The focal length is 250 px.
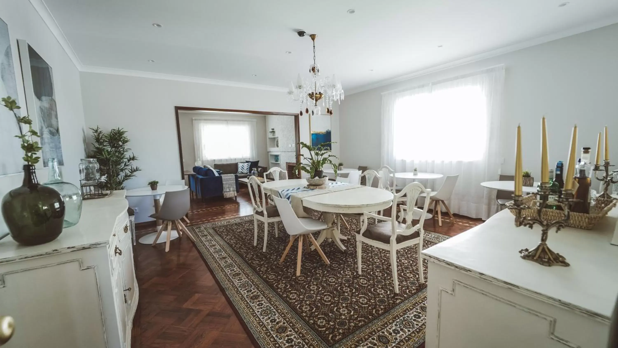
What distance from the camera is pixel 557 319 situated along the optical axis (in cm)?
67

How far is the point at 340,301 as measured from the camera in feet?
6.62

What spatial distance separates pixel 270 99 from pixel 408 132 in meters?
3.06

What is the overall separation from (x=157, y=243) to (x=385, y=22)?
4.01m

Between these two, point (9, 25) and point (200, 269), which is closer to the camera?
point (9, 25)

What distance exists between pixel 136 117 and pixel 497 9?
5233mm

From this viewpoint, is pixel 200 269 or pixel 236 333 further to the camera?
pixel 200 269

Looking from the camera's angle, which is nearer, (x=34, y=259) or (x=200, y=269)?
(x=34, y=259)

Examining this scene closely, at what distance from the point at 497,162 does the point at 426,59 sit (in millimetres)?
2010

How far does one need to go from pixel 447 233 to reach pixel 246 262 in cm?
275

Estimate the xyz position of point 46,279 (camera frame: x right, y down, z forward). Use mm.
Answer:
(-1185, 476, 1125)

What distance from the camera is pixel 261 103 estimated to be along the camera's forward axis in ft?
18.1

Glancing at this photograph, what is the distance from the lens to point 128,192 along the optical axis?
139 inches

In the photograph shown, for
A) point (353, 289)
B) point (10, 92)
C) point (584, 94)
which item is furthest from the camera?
point (584, 94)

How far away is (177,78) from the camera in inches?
179

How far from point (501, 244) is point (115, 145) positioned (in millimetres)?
4818

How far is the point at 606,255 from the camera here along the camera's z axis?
34.3 inches

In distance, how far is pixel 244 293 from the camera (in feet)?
7.14

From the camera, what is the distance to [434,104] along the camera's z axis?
4.62 metres

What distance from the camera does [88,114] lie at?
3.93 meters

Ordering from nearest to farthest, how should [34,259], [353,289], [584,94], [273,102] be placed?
[34,259] → [353,289] → [584,94] → [273,102]

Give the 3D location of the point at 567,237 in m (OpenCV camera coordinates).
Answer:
(1.09, 0.27, 1.05)

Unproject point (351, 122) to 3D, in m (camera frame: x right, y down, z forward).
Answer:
(1.10, -1.32, 6.37)
